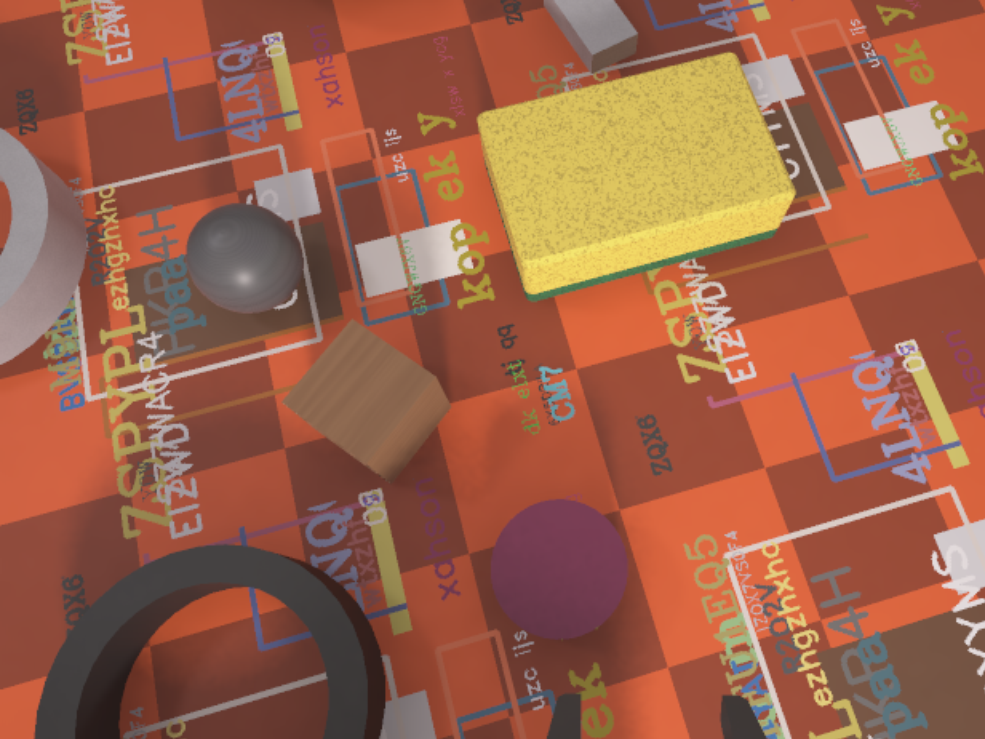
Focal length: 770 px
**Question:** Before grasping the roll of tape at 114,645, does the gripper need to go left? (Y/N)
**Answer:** Y

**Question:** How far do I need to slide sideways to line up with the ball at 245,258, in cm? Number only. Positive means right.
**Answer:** -12.8

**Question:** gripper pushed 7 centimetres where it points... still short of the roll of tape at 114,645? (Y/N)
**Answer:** Y

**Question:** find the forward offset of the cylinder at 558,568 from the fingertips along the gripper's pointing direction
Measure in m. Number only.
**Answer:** 0.121

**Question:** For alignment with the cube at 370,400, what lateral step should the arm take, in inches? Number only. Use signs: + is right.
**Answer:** -3.2

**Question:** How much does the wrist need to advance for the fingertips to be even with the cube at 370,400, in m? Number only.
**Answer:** 0.139

